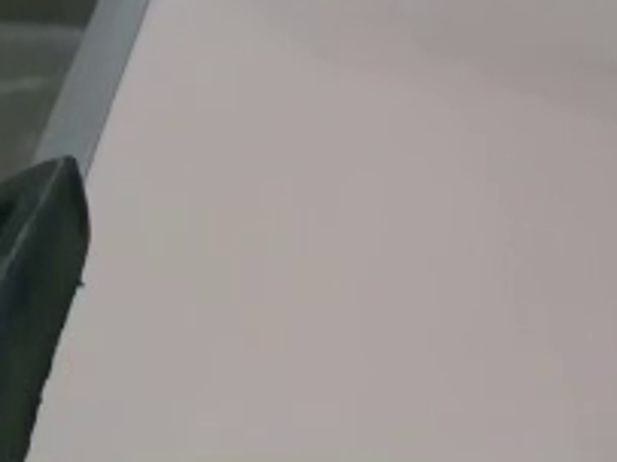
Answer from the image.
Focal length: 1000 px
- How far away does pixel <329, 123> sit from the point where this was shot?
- Around 39.8 cm.
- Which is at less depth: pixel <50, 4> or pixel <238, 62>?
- Pixel <238, 62>.
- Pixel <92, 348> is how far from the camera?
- Around 33.2 cm.
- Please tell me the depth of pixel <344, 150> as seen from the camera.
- Around 38.8 cm.
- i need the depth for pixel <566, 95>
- Around 40.6 cm.
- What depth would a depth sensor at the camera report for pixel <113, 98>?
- Around 41.0 cm.
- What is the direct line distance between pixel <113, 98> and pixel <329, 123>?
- Around 8.9 cm.
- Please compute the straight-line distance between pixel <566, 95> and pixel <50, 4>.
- Around 42.0 cm.
